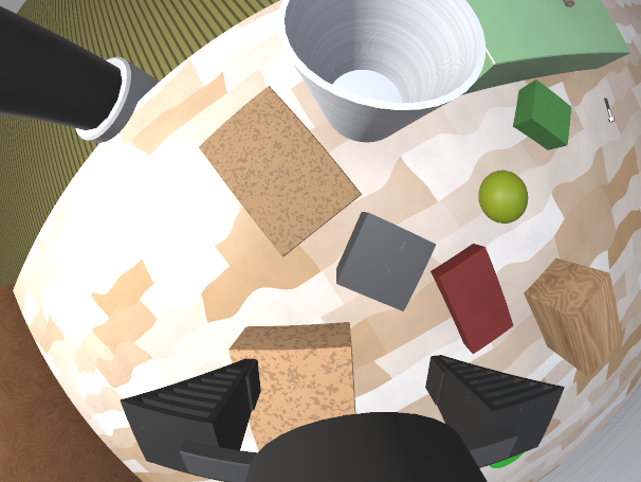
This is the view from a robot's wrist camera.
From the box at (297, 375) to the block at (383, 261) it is 9.7 cm.
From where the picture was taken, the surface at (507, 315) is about 18.0 cm away.
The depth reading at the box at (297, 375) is 17.2 cm.
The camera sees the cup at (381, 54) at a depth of 15.9 cm.
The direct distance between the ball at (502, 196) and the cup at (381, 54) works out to 12.9 cm.
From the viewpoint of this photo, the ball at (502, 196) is 15.6 cm away.
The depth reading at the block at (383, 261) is 15.7 cm.
